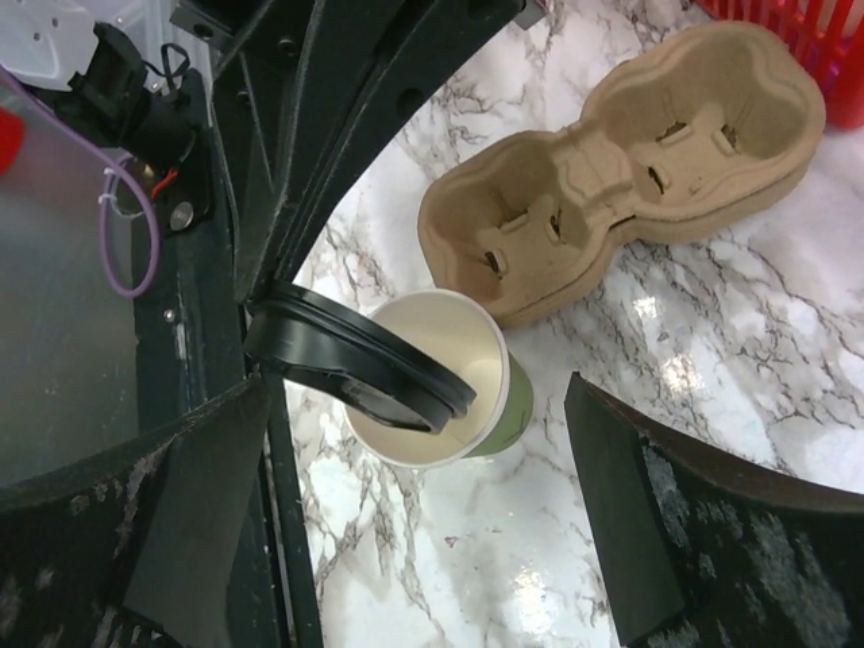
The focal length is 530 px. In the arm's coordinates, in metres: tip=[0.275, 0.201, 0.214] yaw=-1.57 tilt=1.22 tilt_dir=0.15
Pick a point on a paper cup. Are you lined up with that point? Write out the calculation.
Paper cup: at (439, 320)
Going straight down, the gripper lands at: (443, 408)
Error right in the picture ≈ -0.033 m
Error up in the picture ≈ 0.059 m
Picture right, in the arm's axes = (cos(yaw), sin(yaw)) = (cos(-1.57), sin(-1.57)) = (0.001, -1.000)
Picture up, in the arm's axes = (-sin(yaw), cos(yaw)) = (1.000, 0.001)
Move = error right × picture right + error up × picture up = -0.033 × (0.001, -1.000) + 0.059 × (1.000, 0.001) = (0.059, 0.033) m
Target = tip + move = (0.275, 0.201) + (0.059, 0.033) = (0.334, 0.234) m
Length of the move = √(0.059² + 0.033²) = 0.068 m
Lined up (within 0.02 m)? 0.068 ≥ 0.02, so no
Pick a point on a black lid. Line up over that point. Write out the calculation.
Black lid: at (321, 344)
Going straight down, the gripper lands at: (443, 408)
Error right in the picture ≈ -0.028 m
Error up in the picture ≈ 0.017 m
Picture right, in the arm's axes = (cos(yaw), sin(yaw)) = (cos(-1.57), sin(-1.57)) = (0.001, -1.000)
Picture up, in the arm's axes = (-sin(yaw), cos(yaw)) = (1.000, 0.001)
Move = error right × picture right + error up × picture up = -0.028 × (0.001, -1.000) + 0.017 × (1.000, 0.001) = (0.017, 0.028) m
Target = tip + move = (0.275, 0.201) + (0.017, 0.028) = (0.292, 0.229) m
Length of the move = √(0.017² + 0.028²) = 0.033 m
Lined up before moving (within 0.02 m)? 0.033 ≥ 0.02, so no
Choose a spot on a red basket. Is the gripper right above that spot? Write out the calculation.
Red basket: at (829, 53)
Going straight down, the gripper lands at: (443, 408)
Error right in the picture ≈ 0.166 m
Error up in the picture ≈ 0.182 m
Picture right, in the arm's axes = (cos(yaw), sin(yaw)) = (cos(-1.57), sin(-1.57)) = (0.001, -1.000)
Picture up, in the arm's axes = (-sin(yaw), cos(yaw)) = (1.000, 0.001)
Move = error right × picture right + error up × picture up = 0.166 × (0.001, -1.000) + 0.182 × (1.000, 0.001) = (0.182, -0.166) m
Target = tip + move = (0.275, 0.201) + (0.182, -0.166) = (0.457, 0.035) m
Length of the move = √(0.182² + (-0.166)²) = 0.246 m
Lined up (within 0.02 m)? 0.246 ≥ 0.02, so no
